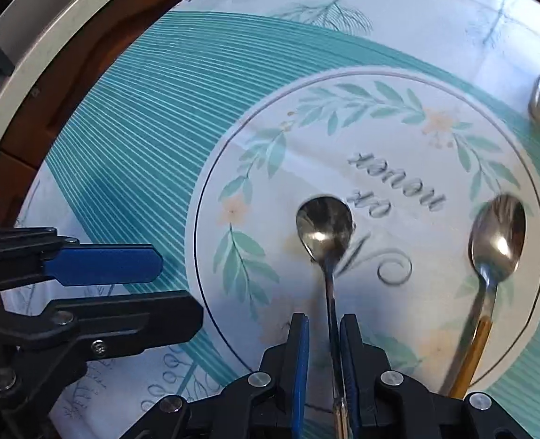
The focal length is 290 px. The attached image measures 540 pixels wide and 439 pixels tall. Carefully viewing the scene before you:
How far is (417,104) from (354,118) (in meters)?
0.03

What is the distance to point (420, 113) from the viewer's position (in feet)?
0.39

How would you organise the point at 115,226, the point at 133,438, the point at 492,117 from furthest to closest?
1. the point at 115,226
2. the point at 492,117
3. the point at 133,438

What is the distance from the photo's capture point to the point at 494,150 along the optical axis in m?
0.10

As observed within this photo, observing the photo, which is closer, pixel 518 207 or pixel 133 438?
pixel 133 438

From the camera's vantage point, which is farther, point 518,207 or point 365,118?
point 365,118

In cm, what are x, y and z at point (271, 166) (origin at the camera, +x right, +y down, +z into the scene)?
(0.0, -2.5, 13.3)

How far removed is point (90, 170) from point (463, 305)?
0.819 ft

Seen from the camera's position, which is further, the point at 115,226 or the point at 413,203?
the point at 115,226

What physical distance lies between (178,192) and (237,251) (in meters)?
0.05

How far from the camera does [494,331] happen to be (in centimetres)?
8.3

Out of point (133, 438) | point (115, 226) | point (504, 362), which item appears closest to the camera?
point (133, 438)

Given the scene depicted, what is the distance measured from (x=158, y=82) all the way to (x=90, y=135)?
7.7 cm

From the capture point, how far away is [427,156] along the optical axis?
0.366ft

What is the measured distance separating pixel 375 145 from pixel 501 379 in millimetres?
121

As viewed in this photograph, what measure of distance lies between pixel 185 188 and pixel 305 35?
4.83 inches

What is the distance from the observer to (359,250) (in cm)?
11.2

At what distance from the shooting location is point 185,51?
0.644 ft

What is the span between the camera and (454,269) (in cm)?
9.8

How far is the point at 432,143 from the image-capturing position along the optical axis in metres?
0.11

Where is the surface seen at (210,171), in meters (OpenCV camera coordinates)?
(-0.031, -0.024, 0.144)

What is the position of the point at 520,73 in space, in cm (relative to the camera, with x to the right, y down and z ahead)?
(14.3, -9.8, 10.8)

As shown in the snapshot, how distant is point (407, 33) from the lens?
0.452ft
